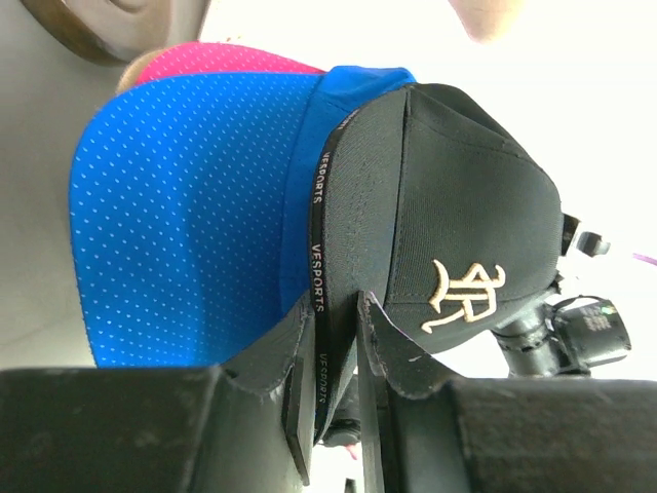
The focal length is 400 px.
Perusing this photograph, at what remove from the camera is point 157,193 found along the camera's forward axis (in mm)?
144

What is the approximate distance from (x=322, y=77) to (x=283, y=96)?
0.034 m

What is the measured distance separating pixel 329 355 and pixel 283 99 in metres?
0.119

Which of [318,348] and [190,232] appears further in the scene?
[190,232]

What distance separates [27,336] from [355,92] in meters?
0.204

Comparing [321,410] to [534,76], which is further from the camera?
[534,76]

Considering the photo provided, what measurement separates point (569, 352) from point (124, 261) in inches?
16.77

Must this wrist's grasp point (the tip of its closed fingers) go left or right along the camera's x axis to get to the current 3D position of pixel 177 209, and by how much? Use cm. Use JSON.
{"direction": "left", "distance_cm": 5.9}

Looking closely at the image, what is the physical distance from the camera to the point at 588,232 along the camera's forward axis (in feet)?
1.269

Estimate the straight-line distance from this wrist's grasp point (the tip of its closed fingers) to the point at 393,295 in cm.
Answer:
3.2

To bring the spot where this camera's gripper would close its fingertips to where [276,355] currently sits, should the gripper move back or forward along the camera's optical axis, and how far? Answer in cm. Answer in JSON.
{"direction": "back", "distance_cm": 6.4}

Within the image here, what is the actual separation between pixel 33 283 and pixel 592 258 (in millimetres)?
465

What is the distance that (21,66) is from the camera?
0.659 feet

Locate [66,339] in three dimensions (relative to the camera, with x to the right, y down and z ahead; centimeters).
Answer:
(-14.9, 5.1, 22.0)

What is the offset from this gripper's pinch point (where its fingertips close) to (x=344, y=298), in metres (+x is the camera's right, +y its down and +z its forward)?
(0.003, -0.002, -0.017)

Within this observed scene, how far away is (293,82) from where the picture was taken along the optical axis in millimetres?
191

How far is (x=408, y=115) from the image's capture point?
0.175 m

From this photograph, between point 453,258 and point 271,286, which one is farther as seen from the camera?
point 453,258

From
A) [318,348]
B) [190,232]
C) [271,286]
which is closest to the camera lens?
[318,348]

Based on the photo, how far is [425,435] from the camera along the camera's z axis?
3.8cm

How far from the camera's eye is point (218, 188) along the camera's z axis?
16.0 cm

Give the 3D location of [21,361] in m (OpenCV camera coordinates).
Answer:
(-0.152, 0.055, 0.193)

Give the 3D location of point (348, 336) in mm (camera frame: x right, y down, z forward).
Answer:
(5, 30, 134)

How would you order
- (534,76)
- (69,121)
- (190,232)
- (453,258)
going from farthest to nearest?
(534,76) > (69,121) > (453,258) > (190,232)

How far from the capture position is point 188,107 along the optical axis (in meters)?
0.154

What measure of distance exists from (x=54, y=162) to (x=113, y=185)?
0.116 m

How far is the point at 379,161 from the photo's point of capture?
0.156 metres
